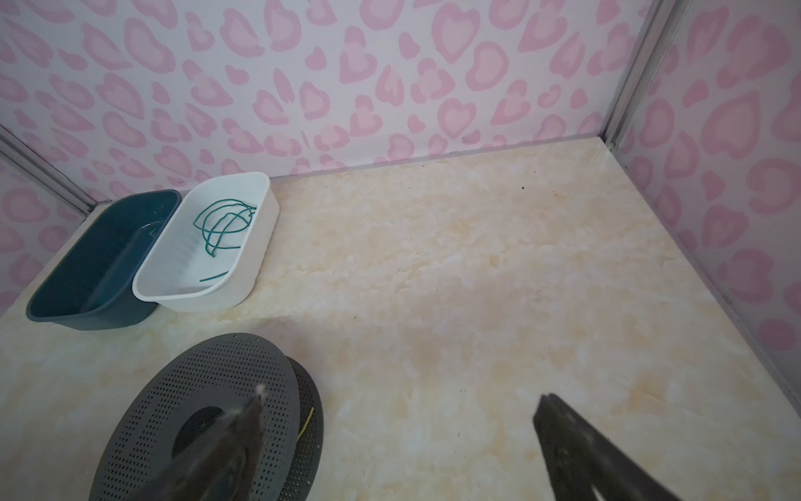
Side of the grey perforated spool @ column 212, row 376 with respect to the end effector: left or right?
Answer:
left
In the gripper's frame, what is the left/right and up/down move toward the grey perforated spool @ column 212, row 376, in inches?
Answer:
left 7.8 and down 6.4
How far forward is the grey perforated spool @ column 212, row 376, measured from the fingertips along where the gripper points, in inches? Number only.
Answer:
6.1
